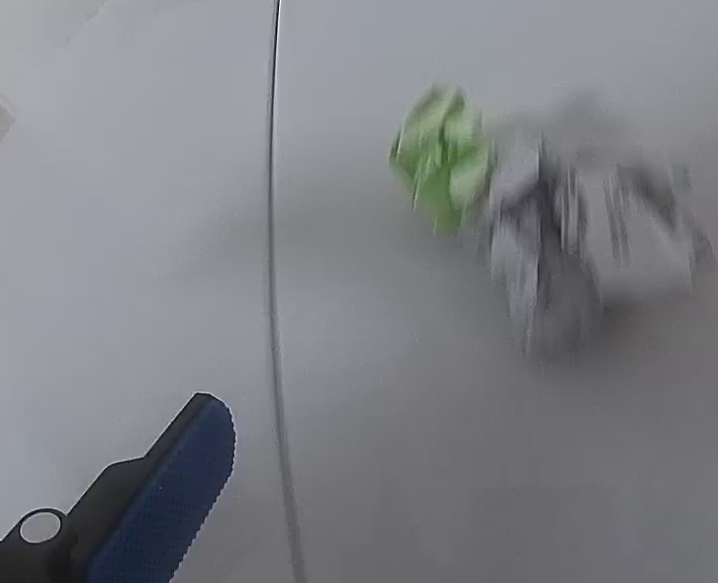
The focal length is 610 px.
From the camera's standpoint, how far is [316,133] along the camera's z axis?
0.769 feet

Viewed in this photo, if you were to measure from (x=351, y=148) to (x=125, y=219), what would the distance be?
0.102m

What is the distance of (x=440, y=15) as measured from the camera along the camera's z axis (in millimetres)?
244

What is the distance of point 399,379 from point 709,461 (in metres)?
0.099

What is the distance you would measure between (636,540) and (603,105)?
0.154 meters

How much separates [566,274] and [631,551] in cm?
8.5

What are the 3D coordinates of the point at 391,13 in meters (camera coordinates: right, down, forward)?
(0.011, -0.123, 0.251)

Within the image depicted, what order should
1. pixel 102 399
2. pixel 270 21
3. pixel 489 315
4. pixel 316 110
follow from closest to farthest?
pixel 489 315, pixel 102 399, pixel 316 110, pixel 270 21

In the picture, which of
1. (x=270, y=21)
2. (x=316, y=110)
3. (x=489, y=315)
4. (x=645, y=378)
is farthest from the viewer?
(x=270, y=21)

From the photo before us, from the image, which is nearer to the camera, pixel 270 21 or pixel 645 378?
pixel 645 378

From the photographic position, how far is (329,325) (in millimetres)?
203

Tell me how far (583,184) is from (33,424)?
0.734 ft

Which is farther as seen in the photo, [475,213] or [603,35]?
[603,35]

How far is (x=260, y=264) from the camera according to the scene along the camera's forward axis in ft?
0.717

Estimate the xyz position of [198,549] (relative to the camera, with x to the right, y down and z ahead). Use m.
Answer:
(-0.056, 0.085, 0.185)

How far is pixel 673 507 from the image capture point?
0.152 meters

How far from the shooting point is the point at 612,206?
0.497 ft

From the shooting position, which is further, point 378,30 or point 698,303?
point 378,30

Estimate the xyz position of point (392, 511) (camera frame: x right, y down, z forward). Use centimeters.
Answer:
(0.8, 6.6, 17.5)

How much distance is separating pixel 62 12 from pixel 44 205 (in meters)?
0.913

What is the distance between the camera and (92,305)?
233 mm

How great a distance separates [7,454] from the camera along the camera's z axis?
21.9 cm

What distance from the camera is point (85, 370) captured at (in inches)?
8.76
